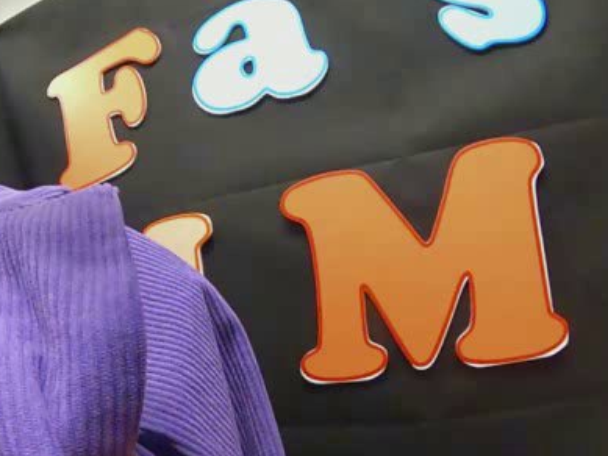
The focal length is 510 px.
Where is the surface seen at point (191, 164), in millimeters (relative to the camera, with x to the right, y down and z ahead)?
(-186, -121, 823)

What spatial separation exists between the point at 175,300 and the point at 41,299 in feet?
0.205

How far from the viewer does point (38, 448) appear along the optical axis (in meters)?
0.086

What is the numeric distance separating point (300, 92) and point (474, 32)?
31.2 centimetres

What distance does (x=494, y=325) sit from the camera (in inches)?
24.85

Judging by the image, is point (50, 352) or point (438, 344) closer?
point (50, 352)

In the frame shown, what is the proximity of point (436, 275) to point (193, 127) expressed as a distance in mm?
485

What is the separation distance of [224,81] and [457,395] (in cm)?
66.5

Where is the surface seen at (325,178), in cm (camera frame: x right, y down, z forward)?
(3.5, -8.0, 73.7)

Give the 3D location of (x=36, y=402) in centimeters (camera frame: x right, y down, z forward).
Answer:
(-5.5, 4.5, 9.2)

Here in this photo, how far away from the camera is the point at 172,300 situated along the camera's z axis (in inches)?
6.37

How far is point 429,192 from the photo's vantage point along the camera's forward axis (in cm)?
68.4

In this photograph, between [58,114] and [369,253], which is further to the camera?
[58,114]

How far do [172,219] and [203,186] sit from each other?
83mm

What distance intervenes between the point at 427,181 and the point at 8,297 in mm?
640

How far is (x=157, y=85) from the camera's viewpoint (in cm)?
87.9

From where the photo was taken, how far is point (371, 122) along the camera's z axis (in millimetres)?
728

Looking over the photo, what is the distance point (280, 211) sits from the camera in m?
0.756

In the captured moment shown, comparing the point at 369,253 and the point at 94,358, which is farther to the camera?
the point at 369,253

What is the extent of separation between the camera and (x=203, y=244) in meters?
0.790

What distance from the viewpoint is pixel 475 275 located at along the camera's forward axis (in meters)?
0.648

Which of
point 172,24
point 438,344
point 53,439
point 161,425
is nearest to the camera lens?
point 53,439

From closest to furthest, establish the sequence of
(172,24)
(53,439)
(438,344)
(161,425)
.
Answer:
1. (53,439)
2. (161,425)
3. (438,344)
4. (172,24)
